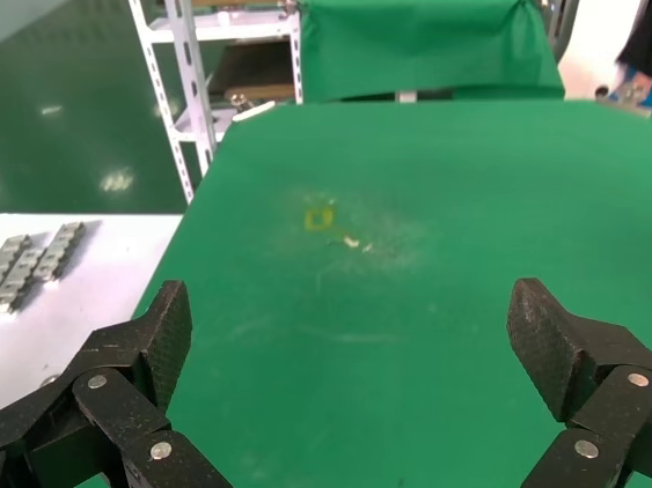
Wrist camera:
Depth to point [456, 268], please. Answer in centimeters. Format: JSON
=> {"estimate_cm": 52.2}
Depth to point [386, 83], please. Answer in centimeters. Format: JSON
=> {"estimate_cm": 144.2}
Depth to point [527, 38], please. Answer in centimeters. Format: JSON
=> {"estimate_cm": 131.5}
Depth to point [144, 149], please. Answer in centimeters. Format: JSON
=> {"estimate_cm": 235.3}
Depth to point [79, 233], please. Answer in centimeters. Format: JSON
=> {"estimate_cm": 79.5}
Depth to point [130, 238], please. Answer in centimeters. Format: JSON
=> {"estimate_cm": 79.3}
